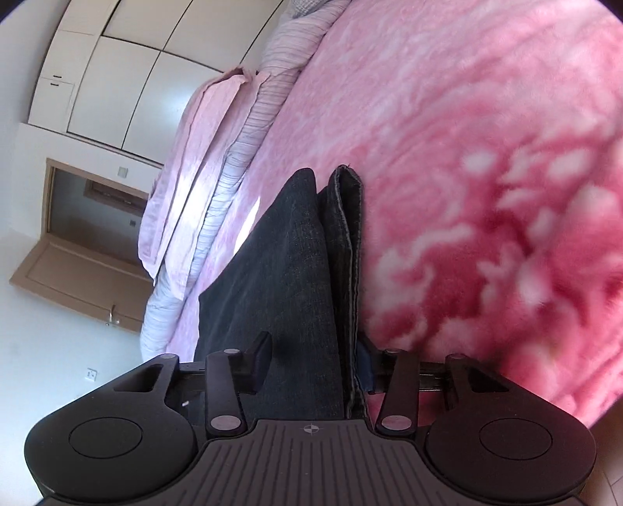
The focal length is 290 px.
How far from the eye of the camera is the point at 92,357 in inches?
67.82

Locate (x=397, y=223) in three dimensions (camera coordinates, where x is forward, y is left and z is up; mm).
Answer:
(155, -47, 25)

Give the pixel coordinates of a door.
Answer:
(82,273)

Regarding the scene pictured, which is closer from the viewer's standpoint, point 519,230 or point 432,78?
point 519,230

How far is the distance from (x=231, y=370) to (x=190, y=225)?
2.492ft

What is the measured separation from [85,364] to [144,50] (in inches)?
91.80

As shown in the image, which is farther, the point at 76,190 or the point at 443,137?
the point at 76,190

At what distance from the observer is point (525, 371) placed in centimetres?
7.5

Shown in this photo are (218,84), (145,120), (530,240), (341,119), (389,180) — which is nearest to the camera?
(530,240)

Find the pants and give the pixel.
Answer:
(284, 265)

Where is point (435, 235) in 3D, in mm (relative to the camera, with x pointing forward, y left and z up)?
(128, -58, 16)

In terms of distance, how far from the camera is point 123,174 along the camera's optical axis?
1.844m

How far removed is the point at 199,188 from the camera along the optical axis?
707 millimetres

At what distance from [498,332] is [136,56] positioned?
2.311 m

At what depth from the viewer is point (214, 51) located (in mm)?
1450

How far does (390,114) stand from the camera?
193 mm

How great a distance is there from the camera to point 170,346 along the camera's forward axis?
1011mm

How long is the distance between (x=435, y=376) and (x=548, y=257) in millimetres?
57

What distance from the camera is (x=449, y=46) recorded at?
0.144m
